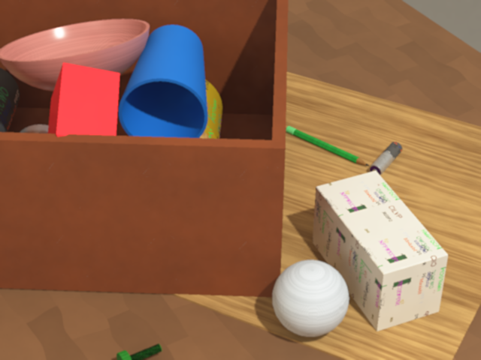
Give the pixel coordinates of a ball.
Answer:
(310,298)

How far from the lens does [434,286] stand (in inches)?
38.49

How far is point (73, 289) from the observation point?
102.2cm

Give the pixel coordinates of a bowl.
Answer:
[73,45]

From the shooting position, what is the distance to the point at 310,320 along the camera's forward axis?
0.94 metres

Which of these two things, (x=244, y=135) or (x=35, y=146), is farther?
(x=244, y=135)

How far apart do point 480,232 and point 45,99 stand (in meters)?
0.50

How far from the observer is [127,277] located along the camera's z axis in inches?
39.72

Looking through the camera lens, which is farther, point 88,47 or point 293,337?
point 88,47

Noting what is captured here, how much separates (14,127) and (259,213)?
0.39 metres

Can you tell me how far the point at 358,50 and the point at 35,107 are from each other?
1.310 feet

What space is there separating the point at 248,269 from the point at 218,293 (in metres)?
0.04

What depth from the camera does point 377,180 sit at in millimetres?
1041

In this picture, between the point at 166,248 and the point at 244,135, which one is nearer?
the point at 166,248

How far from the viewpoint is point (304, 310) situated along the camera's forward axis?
93.7 cm

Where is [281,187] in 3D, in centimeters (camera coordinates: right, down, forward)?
(3.5, 0.7, 93.7)

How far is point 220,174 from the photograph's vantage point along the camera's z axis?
0.93 metres

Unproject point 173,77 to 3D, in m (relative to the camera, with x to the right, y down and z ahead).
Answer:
(-0.061, -0.093, 1.004)

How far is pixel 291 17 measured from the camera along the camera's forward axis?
1.42m
